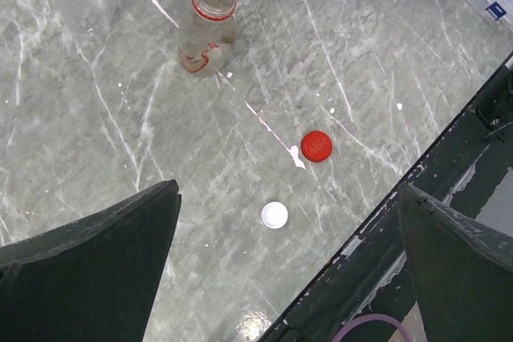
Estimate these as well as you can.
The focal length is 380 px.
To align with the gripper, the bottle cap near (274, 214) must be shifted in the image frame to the right.
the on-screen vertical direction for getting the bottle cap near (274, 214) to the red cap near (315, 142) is up
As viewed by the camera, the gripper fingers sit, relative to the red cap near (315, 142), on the left.
